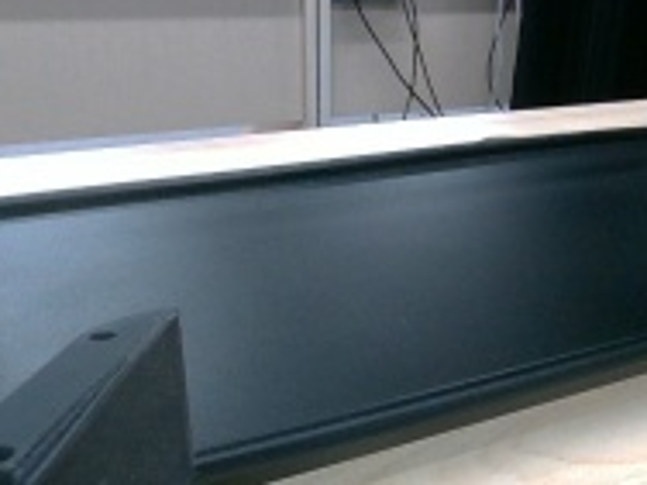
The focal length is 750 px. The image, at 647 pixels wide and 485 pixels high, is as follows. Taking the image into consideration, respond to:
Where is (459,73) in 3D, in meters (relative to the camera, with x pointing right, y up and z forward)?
(0.304, 0.372, 1.659)

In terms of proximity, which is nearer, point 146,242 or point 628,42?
point 146,242

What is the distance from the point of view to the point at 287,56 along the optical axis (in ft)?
4.81

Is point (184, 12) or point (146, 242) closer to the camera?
point (146, 242)

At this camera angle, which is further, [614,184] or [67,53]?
[67,53]

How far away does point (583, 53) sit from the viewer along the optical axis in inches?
54.46

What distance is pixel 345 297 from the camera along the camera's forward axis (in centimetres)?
23.2

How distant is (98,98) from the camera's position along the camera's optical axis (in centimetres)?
135.8

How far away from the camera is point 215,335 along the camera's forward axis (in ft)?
0.69

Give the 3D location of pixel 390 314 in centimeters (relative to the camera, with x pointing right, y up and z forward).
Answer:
(2.0, -2.2, 22.1)

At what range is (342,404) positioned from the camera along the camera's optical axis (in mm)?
181

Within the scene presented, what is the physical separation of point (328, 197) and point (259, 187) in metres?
0.03

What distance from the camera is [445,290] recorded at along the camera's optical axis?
234mm

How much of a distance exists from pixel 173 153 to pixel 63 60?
99.0cm

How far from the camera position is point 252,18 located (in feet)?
4.64

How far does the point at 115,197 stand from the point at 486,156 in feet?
0.56

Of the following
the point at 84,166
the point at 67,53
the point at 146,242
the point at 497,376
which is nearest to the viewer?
the point at 497,376

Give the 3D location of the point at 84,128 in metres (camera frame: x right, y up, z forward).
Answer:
(-0.406, 0.193, 1.367)

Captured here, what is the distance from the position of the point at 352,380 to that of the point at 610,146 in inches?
10.04

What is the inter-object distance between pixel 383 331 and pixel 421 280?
35 millimetres

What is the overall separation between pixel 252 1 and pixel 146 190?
117.0 centimetres

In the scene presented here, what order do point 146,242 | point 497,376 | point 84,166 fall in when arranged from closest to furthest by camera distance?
point 497,376, point 146,242, point 84,166

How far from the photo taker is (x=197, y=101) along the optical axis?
1432 millimetres
